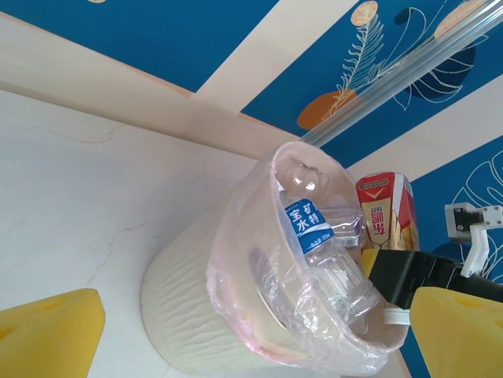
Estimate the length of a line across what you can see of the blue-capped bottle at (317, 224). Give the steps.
True span ≈ 18.8 cm
Edge pixels: (293, 169), (359, 320)
Span in pixels = √((359 - 293)² + (320 - 169)²) = 165 px
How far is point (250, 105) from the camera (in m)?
0.690
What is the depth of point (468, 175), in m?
0.637
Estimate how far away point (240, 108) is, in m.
0.688
